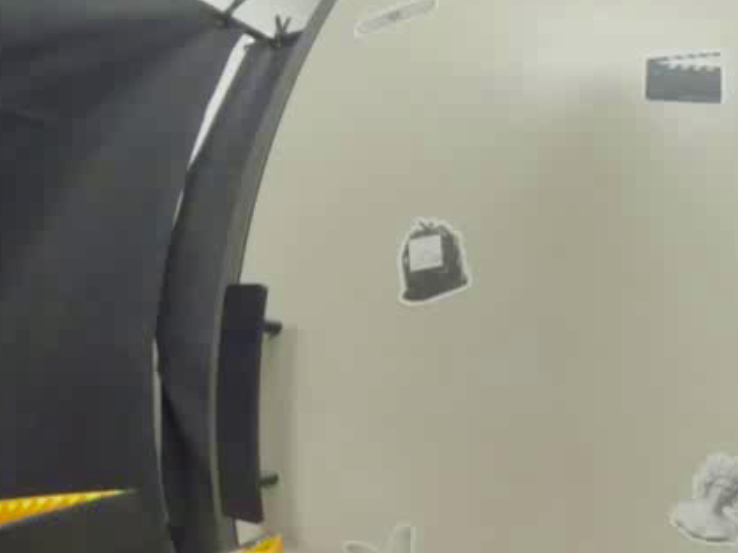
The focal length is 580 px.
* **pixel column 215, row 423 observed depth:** 34.6cm
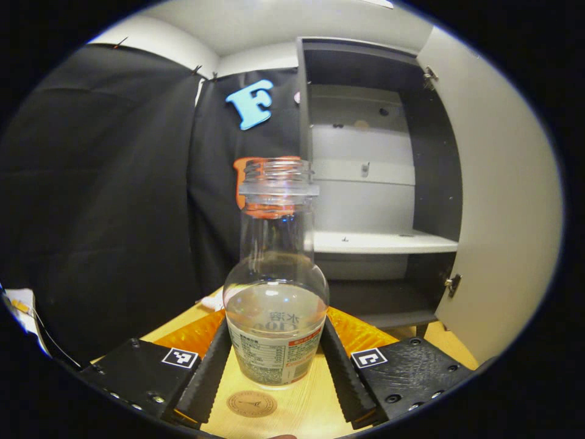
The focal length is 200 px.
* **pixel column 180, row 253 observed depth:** 76.3cm
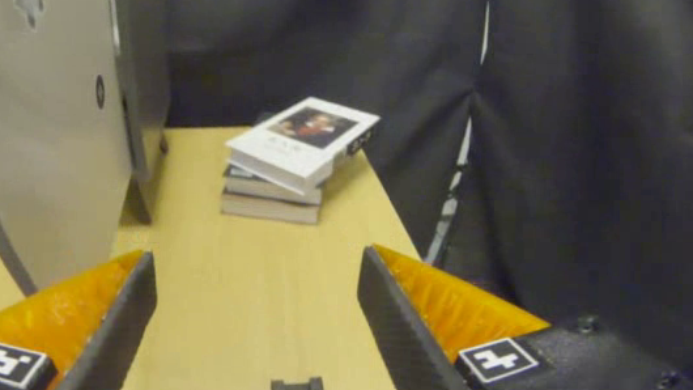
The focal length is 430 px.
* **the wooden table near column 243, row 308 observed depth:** 53.2cm
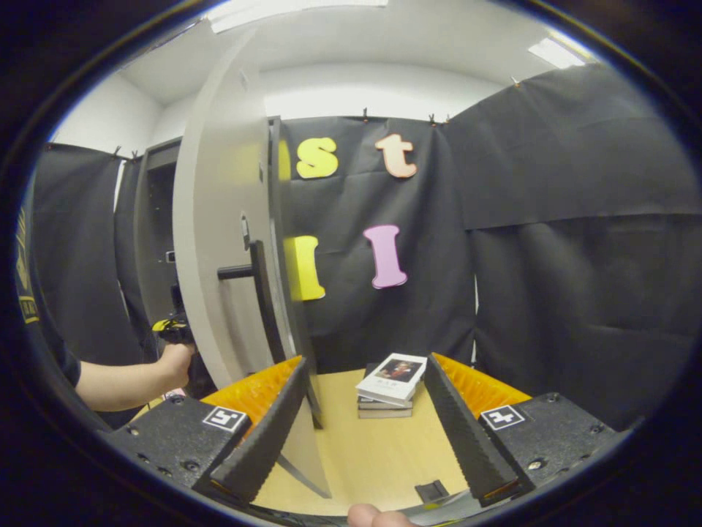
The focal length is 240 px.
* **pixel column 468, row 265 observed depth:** 102.0cm
